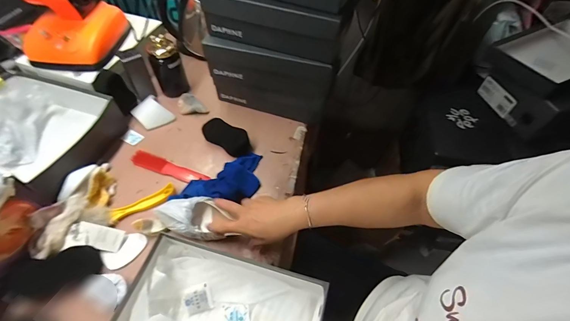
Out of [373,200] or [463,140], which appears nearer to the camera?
[373,200]

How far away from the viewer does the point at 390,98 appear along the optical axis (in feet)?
3.306

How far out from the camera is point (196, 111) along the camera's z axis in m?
0.773

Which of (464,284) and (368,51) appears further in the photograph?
(368,51)

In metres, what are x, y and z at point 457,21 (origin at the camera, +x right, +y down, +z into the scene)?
(0.474, -0.381, 0.805)

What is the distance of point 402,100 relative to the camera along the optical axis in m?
1.007

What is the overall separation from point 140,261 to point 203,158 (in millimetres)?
260

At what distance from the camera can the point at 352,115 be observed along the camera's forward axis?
3.562 ft

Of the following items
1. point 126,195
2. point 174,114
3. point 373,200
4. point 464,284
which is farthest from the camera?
point 174,114

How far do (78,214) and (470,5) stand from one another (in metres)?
1.037

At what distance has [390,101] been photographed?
40.07 inches

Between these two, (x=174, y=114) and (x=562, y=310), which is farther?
(x=174, y=114)

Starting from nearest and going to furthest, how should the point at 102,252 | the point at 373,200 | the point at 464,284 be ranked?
the point at 464,284 < the point at 373,200 < the point at 102,252

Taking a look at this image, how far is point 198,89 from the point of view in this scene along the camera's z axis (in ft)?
2.779

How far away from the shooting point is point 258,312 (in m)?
0.500

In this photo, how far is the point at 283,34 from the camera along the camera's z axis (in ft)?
1.955

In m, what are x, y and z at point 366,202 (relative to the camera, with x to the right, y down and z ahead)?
(0.123, 0.063, 0.441)

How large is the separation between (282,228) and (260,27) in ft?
1.343

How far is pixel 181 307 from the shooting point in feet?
1.634

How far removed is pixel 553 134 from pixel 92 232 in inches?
38.50

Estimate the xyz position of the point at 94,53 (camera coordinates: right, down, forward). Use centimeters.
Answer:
(-44.9, -25.1, 69.0)

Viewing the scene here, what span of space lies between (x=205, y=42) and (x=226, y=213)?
15.22 inches

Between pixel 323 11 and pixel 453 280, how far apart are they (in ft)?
1.594
